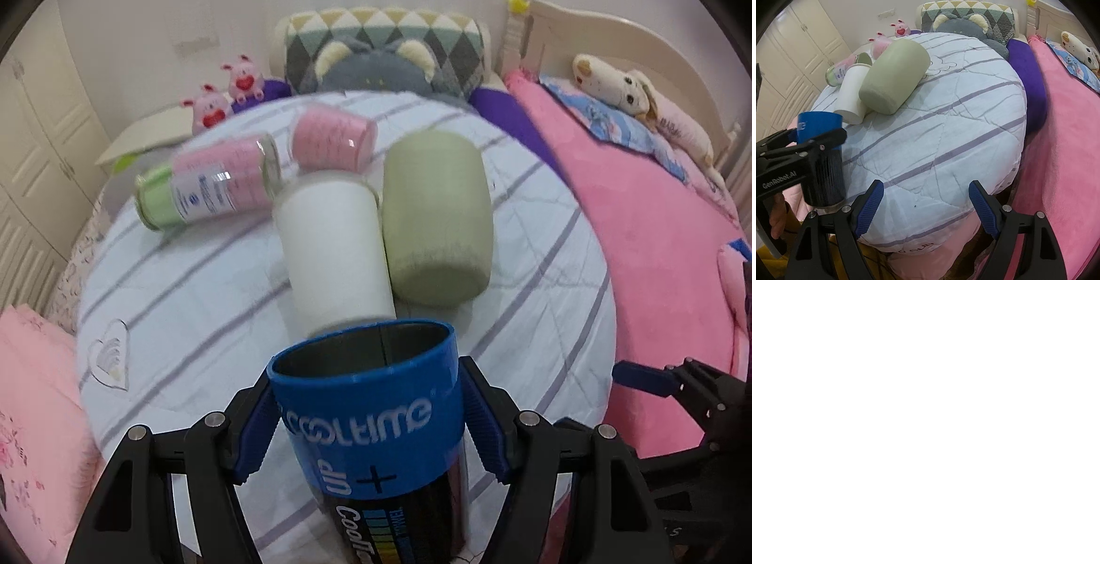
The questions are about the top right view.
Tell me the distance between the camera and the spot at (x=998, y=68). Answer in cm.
About 17.5 centimeters.

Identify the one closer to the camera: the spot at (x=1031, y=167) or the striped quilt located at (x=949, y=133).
The striped quilt located at (x=949, y=133).

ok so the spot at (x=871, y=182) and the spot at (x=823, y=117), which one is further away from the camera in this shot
The spot at (x=871, y=182).

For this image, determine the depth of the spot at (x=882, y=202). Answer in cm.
About 13.2 centimeters.

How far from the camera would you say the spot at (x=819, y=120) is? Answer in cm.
About 10.2 centimeters.

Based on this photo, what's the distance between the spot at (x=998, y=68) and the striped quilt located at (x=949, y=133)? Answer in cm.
About 16.1 centimeters.

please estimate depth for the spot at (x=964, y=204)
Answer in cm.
About 11.9 centimeters.

